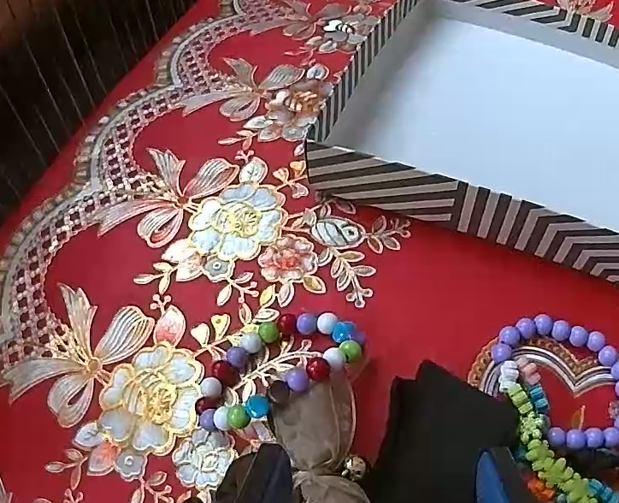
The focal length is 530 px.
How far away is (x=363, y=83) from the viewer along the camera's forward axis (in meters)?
0.317

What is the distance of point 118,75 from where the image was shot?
21.52 inches

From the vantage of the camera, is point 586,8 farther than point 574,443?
Yes

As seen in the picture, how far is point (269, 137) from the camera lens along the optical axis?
0.319m

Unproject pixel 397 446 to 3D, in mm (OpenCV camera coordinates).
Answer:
(31, 70, 179)

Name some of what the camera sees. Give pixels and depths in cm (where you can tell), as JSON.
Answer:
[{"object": "multicolour bead bracelet", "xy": [295, 369]}, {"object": "purple bead bracelet", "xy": [568, 377]}, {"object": "green chip bracelet", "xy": [560, 471]}, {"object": "striped tray", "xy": [568, 245], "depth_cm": 23.0}]

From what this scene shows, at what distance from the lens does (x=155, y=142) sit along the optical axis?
0.329 m

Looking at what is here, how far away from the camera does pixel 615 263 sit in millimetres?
224

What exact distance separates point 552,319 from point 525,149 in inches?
4.65

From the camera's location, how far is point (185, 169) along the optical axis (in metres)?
0.309

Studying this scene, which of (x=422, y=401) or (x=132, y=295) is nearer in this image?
(x=422, y=401)

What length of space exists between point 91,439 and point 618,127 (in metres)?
0.366

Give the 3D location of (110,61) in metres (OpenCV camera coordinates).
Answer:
(-0.221, -0.214, 0.528)

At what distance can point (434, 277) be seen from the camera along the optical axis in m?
0.250

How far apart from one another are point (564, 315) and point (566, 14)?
255 millimetres

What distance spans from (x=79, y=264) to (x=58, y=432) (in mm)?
95

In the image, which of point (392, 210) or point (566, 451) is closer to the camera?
point (566, 451)

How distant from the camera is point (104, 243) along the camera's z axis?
0.928ft
